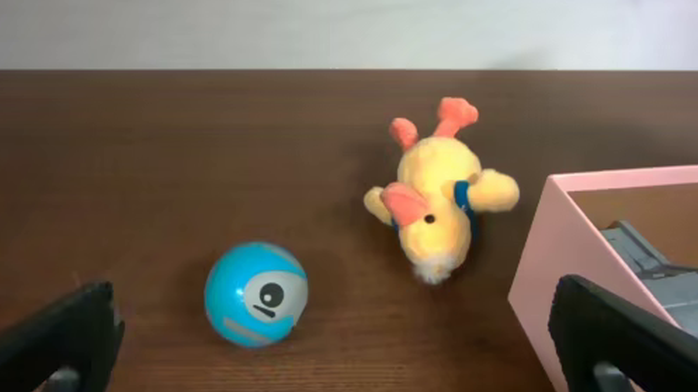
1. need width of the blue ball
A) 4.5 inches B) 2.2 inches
B)
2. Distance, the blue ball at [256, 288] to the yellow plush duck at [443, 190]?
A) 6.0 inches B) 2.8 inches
A)
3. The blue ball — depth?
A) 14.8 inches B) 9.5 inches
B)
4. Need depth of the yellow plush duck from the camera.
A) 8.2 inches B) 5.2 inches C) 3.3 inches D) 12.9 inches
D)
